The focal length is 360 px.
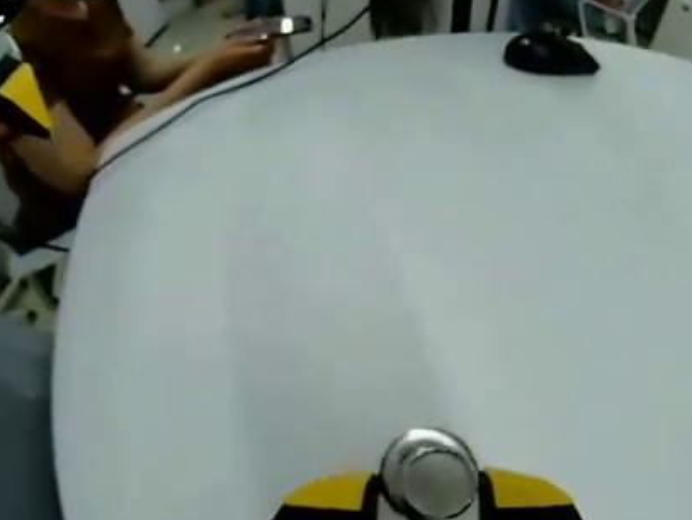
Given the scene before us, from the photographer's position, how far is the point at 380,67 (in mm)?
306

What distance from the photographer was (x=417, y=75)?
0.944 feet

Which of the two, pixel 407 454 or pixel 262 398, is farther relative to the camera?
pixel 262 398

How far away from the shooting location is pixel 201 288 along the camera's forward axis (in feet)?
0.635

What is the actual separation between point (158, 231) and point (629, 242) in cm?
30.2

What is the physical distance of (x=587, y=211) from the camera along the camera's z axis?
0.182m

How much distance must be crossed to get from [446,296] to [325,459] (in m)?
0.093

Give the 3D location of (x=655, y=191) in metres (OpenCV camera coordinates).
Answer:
(0.215, -0.061, 0.186)

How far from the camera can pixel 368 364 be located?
153mm

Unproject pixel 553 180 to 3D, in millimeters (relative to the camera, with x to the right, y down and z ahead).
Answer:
(127, -55, 198)

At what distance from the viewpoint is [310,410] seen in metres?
0.146

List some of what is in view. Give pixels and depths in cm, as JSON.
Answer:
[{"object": "metal bolt", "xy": [431, 476], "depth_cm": 10.7}]

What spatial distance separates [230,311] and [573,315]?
6.83 inches

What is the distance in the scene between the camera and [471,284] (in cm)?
16.7

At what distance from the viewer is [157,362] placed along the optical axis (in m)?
0.173

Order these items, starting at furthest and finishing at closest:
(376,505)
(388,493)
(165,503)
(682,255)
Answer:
(682,255) → (165,503) → (388,493) → (376,505)

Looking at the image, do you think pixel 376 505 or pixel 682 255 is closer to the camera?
pixel 376 505

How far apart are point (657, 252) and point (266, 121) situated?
0.971 feet
